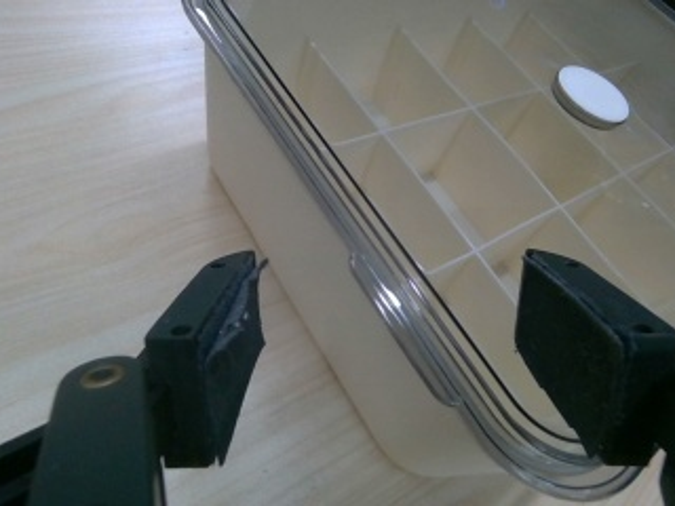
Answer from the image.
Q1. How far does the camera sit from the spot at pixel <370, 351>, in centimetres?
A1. It's 14.9 centimetres away.

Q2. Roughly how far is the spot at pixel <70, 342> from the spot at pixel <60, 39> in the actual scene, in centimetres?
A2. My estimate is 16.6 centimetres.

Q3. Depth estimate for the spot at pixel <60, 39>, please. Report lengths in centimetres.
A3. Looks like 23.6 centimetres.

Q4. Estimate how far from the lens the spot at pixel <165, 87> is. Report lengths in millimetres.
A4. Close to 239 millimetres.

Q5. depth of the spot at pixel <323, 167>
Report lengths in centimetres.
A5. Somewhere near 12.5 centimetres.

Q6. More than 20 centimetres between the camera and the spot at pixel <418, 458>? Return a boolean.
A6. False

